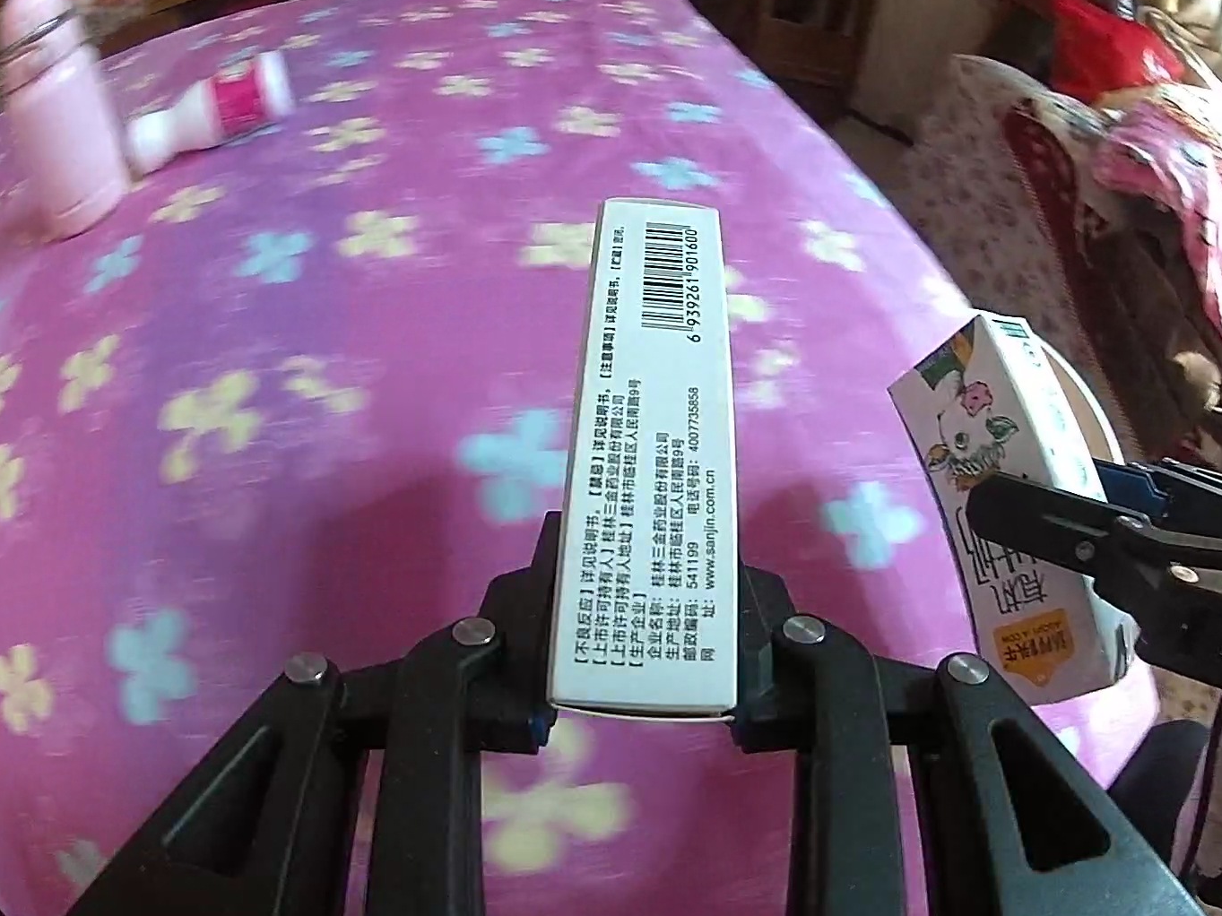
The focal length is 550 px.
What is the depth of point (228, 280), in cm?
20.0
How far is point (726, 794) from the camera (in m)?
0.128
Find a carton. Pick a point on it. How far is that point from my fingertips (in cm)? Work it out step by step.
Where the fingertips would meet: at (627, 530), depth: about 13.1 cm
Carton: at (647, 578), depth: about 7.7 cm
Ahead = object depth - fingertip depth = 7.7 - 13.1 = -5.4 cm
Right of the fingertips: about 0.3 cm
Down from the fingertips: about -0.7 cm
Total distance = sqrt(ahead^2 + right^2 + down^2) = sqrt((-5.4)^2 + 0.3^2 + (-0.7)^2) = 5.5 cm
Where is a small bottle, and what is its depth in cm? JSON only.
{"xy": [244, 97], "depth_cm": 23.5}
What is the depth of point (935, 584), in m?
0.179
